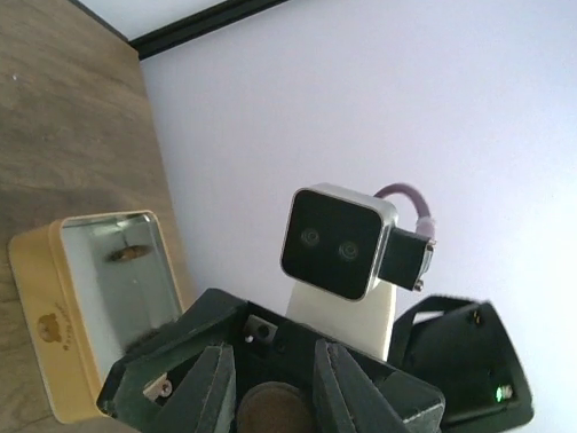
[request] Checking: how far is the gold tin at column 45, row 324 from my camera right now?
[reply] 38.8cm
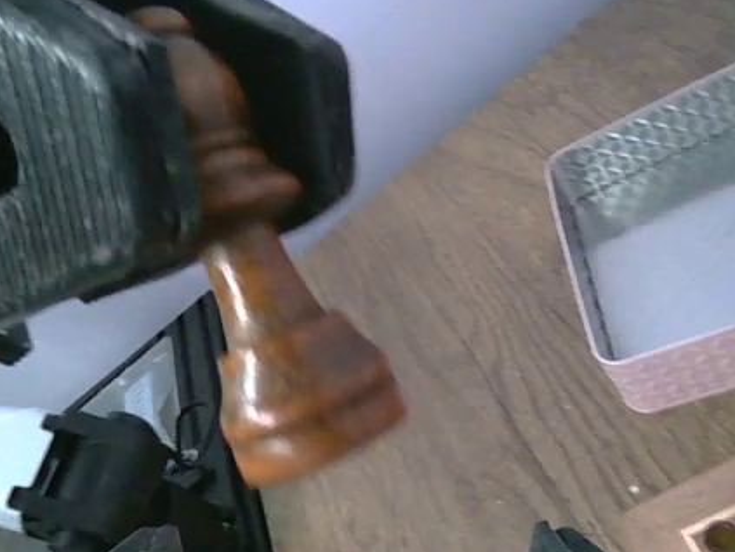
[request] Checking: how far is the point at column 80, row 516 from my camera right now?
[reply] 36.4cm
